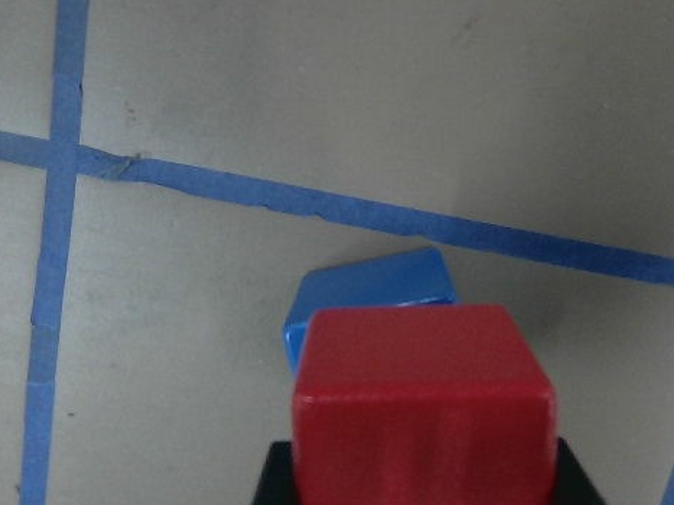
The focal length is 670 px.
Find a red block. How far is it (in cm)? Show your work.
Pixel: (425, 405)
Endpoints: (294, 442), (556, 442)
Size in the image = 556 - 294 = 262 px
Physical size ≈ 5.2 cm
Distance = focal length * physical size / size in the image = 670 * 5.2 / 262 = 13.3 cm
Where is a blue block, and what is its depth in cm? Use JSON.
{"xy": [410, 277], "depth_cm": 20.3}
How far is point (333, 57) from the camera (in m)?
0.215
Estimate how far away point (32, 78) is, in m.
0.219
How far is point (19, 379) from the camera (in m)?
0.244
